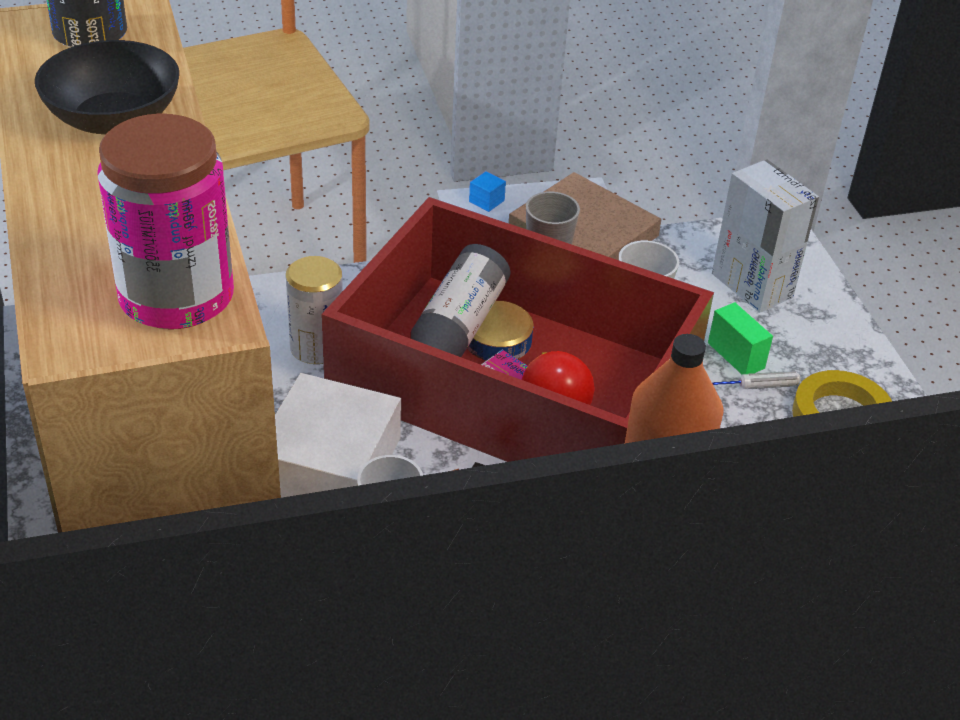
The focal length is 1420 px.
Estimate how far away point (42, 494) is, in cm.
154.5
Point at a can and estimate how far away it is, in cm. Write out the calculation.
Position in the image: (503, 332)
Edge pixels: (482, 322), (528, 350)
Apparent size = √((528 - 482)² + (350 - 322)²) = 54 px
True size ≈ 6.6 cm
Distance = focal length × true size / apparent size = 1420 × 6.6 / 54 = 173.6 cm
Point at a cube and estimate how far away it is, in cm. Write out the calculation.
Position in the image: (487, 191)
Edge pixels: (470, 182), (504, 199)
Apparent size = √((504 - 470)² + (199 - 182)²) = 38 px
True size ≈ 5.4 cm
Distance = focal length × true size / apparent size = 1420 × 5.4 / 38 = 201.8 cm
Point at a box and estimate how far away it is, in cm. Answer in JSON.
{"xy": [332, 433], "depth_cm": 154.2}
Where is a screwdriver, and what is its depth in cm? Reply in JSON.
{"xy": [766, 380], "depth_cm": 171.1}
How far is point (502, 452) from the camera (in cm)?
160.7
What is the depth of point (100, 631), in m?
1.036
